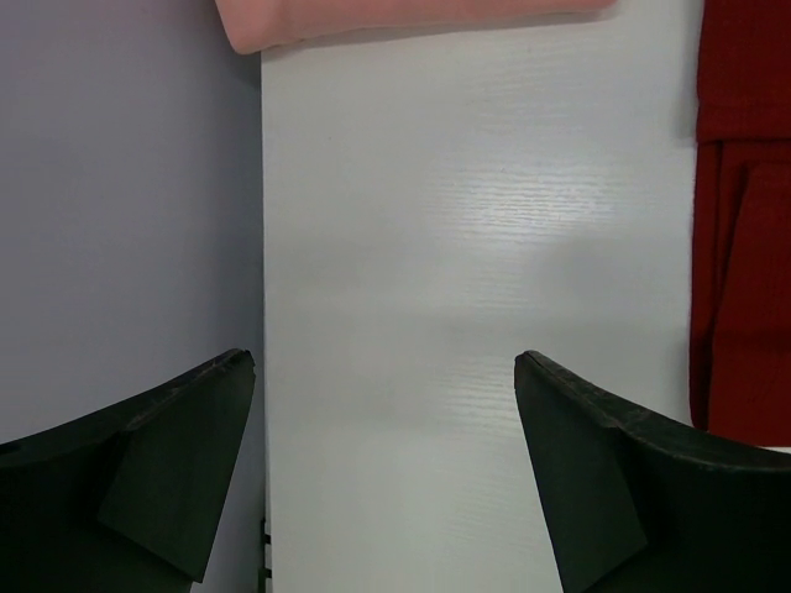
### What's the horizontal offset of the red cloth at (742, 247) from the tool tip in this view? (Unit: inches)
Right: 6.7in.

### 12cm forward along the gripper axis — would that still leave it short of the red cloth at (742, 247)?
No.

